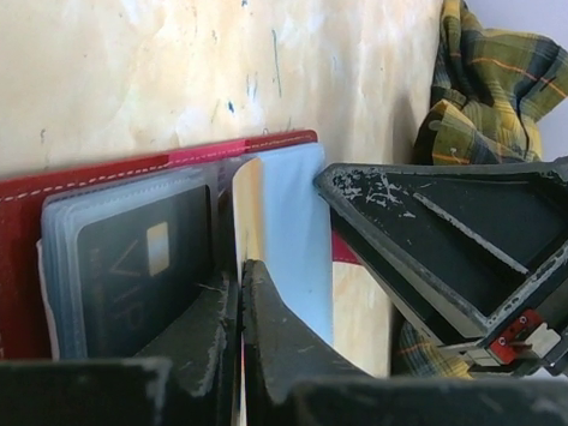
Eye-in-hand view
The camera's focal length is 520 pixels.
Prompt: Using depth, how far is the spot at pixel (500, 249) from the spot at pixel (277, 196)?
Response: That's roughly 79 mm.

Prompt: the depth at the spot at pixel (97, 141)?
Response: Somewhere near 111 mm.

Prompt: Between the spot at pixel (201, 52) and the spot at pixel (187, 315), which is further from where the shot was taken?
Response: The spot at pixel (201, 52).

